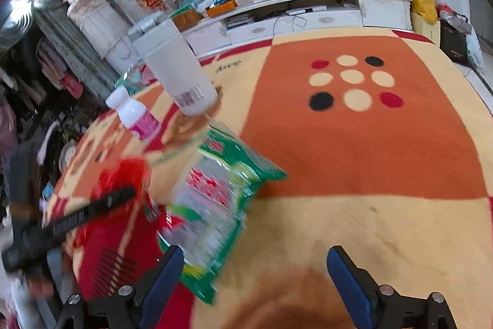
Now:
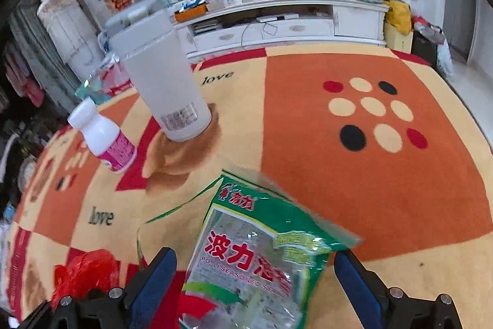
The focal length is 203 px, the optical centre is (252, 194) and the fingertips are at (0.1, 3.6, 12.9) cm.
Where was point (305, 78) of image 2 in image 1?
[298, 60]
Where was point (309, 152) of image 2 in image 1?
[280, 115]
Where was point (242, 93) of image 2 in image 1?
[243, 76]
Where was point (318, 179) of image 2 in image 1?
[282, 133]
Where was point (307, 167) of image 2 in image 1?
[276, 125]
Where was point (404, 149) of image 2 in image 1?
[372, 109]
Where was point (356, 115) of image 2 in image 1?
[331, 84]
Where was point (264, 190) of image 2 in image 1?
[229, 138]
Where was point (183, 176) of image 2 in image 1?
[189, 139]
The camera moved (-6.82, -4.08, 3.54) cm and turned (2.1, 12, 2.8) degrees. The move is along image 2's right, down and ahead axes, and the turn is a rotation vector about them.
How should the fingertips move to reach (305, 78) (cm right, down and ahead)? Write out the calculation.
Match in image 1: (298, 60)
Lens distortion: significant, but it mostly cancels in the depth
With the camera's turn undone = (298, 60) rotated by (-2.1, -12, -2.8) degrees = (248, 72)
Parallax in x = 248 - 305 = -57 px
Pixels from centre = 248 - 252 = -4 px
Depth = (focal length × move right - pixels from centre × move ahead) / parallax = (203 × (-6.82) - (-4) × 3.54) / (-57) = (-1384.46 - (-14.16)) / (-57) = -1370.3 / (-57) = 24.0 cm
Right of the camera ≈ 7.4 cm
Down from the camera ≈ -16.0 cm
Offset = (right, down, depth) - fingertips = (7.4, -16.0, 24.0) - (0.1, 3.6, 12.9) = (7.3, -19.6, 11.1) cm
If I closed now, would that point be between the fingertips? no
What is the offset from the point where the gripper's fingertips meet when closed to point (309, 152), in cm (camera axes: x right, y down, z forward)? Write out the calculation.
Match in image 1: (280, 115)
Lens distortion: small
With the camera's turn undone = (280, 115) rotated by (-2.1, -12, -2.8) degrees = (234, 124)
Parallax in x = 234 - 309 = -75 px
Pixels from centre = 234 - 252 = -18 px
Depth = (focal length × move right - pixels from centre × move ahead) / parallax = (203 × (-6.82) - (-18) × 3.54) / (-75) = (-1384.46 - (-63.72)) / (-75) = -1320.74 / (-75) = 17.6 cm
Right of the camera ≈ 5.2 cm
Down from the camera ≈ -3.8 cm
Offset = (right, down, depth) - fingertips = (5.2, -3.8, 17.6) - (0.1, 3.6, 12.9) = (5.1, -7.4, 4.7) cm
If I closed now, would that point be between the fingertips? no
